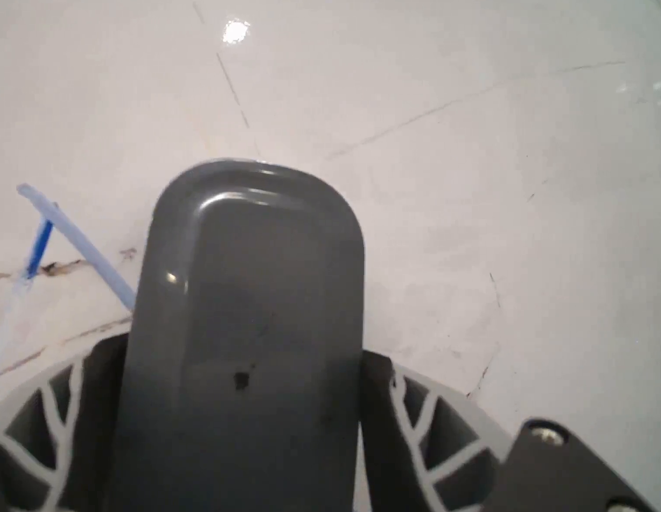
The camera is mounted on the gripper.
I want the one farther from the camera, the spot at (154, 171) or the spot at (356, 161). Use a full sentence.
Between the spot at (154, 171) and the spot at (356, 161), the greater distance from the camera belongs to the spot at (356, 161).
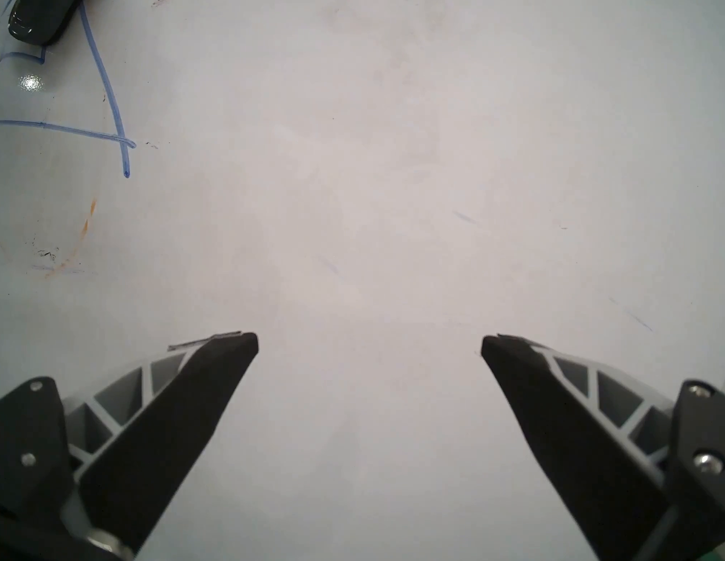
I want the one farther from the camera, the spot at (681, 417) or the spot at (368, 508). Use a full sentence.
Between the spot at (681, 417) and the spot at (368, 508), the greater distance from the camera belongs to the spot at (368, 508).
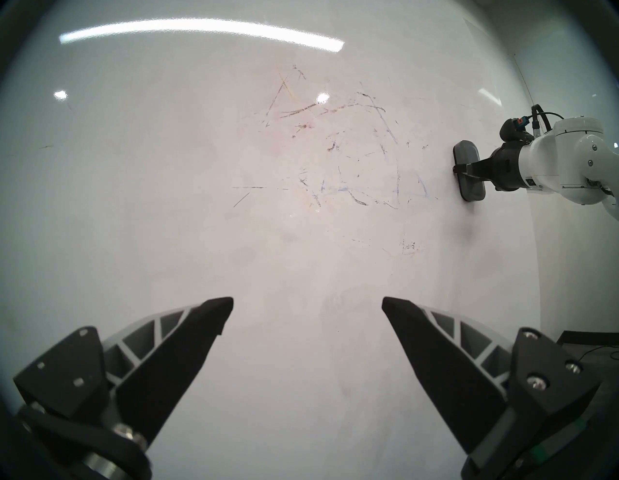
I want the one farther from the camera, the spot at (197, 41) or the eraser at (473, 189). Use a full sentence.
Between the spot at (197, 41) and the eraser at (473, 189), the greater distance from the camera belongs to the eraser at (473, 189).
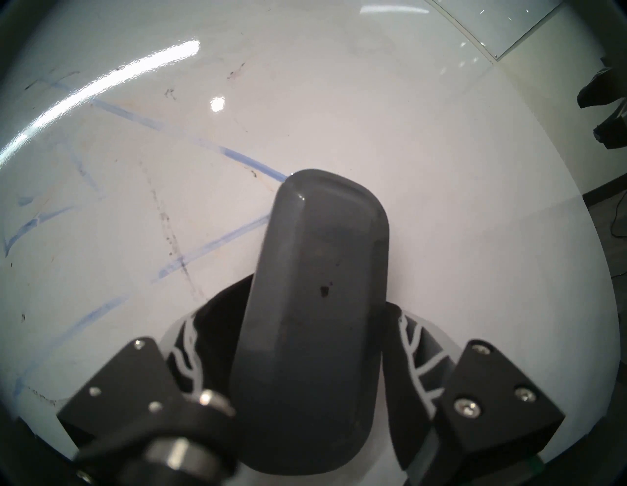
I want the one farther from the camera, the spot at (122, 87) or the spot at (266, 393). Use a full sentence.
Between the spot at (122, 87) and the spot at (266, 393), the greater distance from the camera belongs to the spot at (122, 87).
